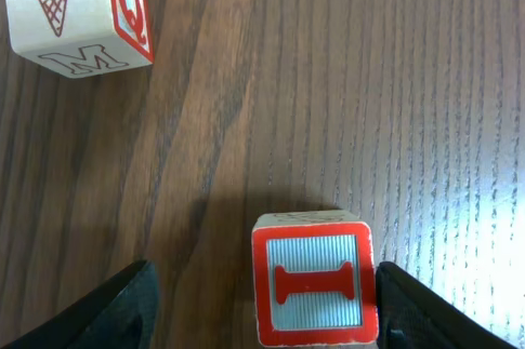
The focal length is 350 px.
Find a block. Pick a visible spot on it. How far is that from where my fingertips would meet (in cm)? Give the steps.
Where the fingertips would meet: at (258, 279), depth: about 9.5 cm
Block: at (315, 295), depth: about 8.5 cm
Forward = object depth - fingertip depth = 8.5 - 9.5 = -1.0 cm
Right of the fingertips: about 1.4 cm
Down from the fingertips: about 0.0 cm
Distance = sqrt(forward^2 + right^2 + down^2) = sqrt((-1.0)^2 + 1.4^2 + 0.0^2) = 1.7 cm
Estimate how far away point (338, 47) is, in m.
0.119
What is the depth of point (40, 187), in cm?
12.4
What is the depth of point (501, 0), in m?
0.116
